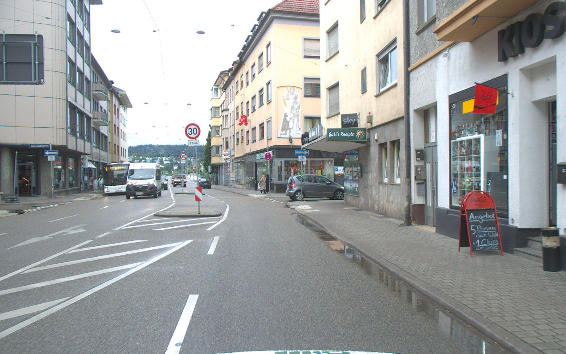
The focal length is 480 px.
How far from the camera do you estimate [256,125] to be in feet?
159

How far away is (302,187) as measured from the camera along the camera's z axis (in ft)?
93.8

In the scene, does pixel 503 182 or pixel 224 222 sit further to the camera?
pixel 224 222

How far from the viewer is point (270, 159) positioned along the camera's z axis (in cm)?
3717

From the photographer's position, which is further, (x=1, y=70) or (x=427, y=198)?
(x=1, y=70)

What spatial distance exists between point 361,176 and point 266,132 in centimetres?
2385

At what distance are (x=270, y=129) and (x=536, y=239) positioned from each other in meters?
34.3

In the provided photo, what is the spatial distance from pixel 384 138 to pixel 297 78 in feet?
79.3

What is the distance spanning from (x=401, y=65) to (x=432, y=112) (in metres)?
2.32

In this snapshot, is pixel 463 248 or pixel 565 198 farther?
pixel 463 248

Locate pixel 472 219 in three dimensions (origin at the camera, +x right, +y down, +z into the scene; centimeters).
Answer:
(335, 77, 859)

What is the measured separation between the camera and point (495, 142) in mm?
9736

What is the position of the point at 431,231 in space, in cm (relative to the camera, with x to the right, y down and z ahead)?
(374, 141, 1235)

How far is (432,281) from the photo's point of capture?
22.3 ft

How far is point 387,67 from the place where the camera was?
1773cm

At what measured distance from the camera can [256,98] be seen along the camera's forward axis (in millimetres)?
48069

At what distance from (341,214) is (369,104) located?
4290mm

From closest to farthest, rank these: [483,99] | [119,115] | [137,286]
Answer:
[137,286], [483,99], [119,115]

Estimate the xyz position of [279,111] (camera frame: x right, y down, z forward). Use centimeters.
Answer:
(-67, -495, 3979)

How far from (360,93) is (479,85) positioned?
403 inches

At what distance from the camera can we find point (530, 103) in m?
8.48

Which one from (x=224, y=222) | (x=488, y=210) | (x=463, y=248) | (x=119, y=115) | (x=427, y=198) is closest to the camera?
(x=488, y=210)

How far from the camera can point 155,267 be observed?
8064 millimetres
